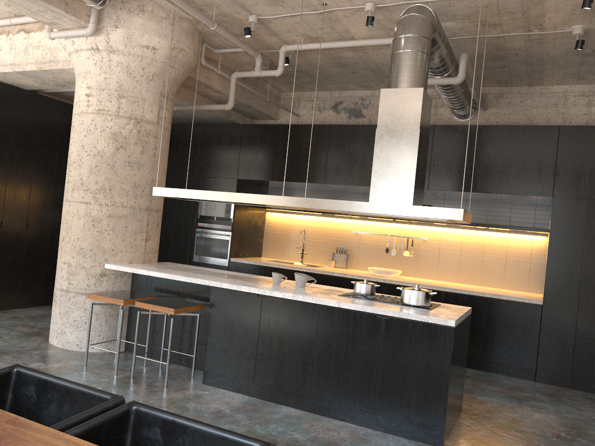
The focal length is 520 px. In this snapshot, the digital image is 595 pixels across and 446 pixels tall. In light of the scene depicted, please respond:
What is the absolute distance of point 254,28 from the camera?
238 inches

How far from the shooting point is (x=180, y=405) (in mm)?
4136

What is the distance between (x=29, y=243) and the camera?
286 inches

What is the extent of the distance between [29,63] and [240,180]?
325 centimetres

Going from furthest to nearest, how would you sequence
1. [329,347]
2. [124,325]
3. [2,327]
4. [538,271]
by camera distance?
[538,271], [2,327], [124,325], [329,347]

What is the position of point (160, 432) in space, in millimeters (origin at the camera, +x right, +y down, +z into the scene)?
(-538, 823, 2019)

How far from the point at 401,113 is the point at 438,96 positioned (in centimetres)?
369

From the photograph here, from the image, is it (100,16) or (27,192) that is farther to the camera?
(27,192)

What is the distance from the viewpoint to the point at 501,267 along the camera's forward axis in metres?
7.18

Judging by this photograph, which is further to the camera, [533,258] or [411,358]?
[533,258]

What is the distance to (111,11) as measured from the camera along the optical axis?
520 cm

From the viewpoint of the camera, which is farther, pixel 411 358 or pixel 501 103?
pixel 501 103

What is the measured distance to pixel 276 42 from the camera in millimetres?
6447

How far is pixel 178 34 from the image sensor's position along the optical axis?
5.54 meters

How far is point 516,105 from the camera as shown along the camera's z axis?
7221 millimetres

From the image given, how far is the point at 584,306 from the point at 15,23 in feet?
23.9

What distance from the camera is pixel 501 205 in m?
7.23

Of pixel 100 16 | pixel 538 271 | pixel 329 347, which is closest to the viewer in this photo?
pixel 329 347

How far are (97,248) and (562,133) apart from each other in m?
5.40

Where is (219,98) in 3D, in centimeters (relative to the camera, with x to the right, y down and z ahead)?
(-116, -186, 767)

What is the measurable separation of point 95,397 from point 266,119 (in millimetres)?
7185

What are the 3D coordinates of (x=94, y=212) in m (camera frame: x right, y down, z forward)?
(-2.13, -0.11, 5.41)

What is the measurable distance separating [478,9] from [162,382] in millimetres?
4615
